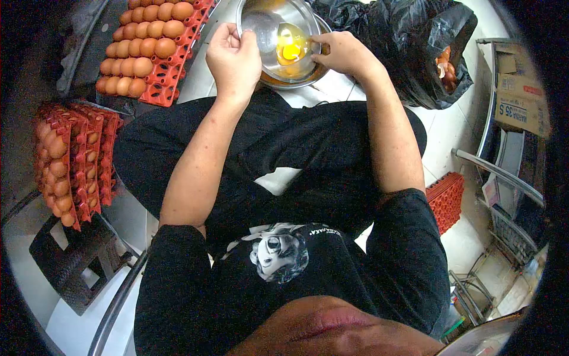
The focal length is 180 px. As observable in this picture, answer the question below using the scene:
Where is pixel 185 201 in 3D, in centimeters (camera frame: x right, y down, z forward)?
(-15.2, 3.6, 27.4)

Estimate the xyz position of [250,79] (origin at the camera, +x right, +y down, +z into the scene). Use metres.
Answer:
(-0.039, -0.143, 0.232)

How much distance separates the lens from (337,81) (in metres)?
0.628

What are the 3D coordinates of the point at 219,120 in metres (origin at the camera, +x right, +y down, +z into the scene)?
(-0.084, -0.084, 0.245)

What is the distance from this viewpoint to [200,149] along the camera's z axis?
10.13 inches

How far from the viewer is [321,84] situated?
59.5cm

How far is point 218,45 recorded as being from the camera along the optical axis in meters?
0.197

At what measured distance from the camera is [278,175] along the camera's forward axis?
611 mm

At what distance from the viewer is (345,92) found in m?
0.561

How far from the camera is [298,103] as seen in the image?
0.500 metres

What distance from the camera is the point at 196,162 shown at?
0.262 meters

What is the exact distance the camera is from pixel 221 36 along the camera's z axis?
0.638ft

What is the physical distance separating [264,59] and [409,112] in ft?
1.172
